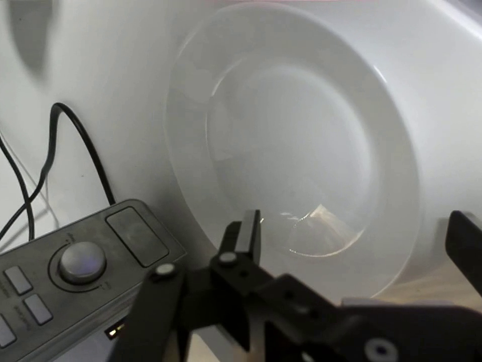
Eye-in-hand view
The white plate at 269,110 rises 1.6 cm from the tabletop.
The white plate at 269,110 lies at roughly 21.5 cm from the camera.
